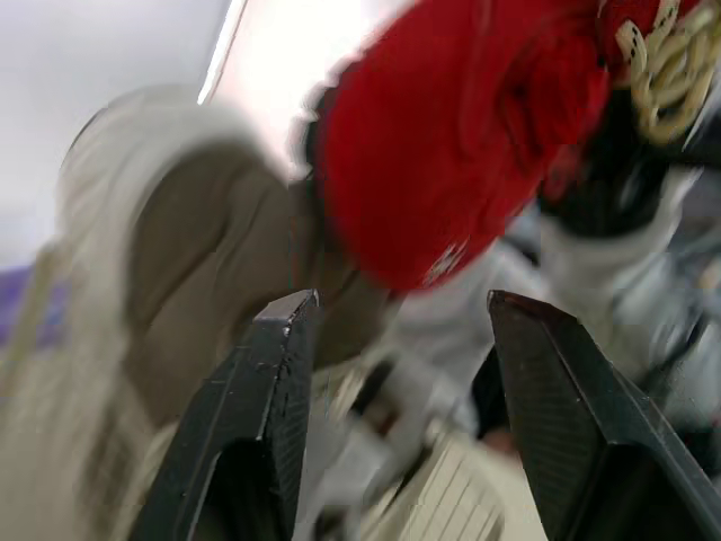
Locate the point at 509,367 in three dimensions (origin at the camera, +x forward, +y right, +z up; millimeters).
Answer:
(94, 31, -21)

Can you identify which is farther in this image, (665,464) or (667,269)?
(667,269)

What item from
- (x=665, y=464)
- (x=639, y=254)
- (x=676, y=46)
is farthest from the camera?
(x=639, y=254)

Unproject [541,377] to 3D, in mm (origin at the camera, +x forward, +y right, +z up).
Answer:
(76, 31, -18)

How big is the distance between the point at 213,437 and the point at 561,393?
0.052 meters

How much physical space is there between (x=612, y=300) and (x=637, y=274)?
2.2 cm

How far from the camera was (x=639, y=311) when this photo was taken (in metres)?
0.261

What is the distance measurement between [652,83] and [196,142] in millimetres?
156

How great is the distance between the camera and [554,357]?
0.233 ft

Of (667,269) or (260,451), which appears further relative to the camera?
(667,269)

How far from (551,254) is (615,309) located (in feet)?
0.167

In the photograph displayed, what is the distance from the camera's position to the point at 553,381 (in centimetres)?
7.1

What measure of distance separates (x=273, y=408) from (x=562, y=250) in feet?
0.714

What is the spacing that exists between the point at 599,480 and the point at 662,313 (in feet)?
0.818

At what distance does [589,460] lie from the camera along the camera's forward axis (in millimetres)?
61

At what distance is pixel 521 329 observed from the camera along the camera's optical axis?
0.087 meters

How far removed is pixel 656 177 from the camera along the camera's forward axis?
0.646 feet

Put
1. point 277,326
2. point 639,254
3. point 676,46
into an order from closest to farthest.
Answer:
point 277,326, point 676,46, point 639,254

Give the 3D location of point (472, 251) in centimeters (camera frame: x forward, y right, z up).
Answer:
(15.2, 3.8, 0.7)

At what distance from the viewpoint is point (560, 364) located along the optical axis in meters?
0.069

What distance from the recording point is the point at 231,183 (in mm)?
164

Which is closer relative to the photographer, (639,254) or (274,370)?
(274,370)

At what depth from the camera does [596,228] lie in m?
0.222
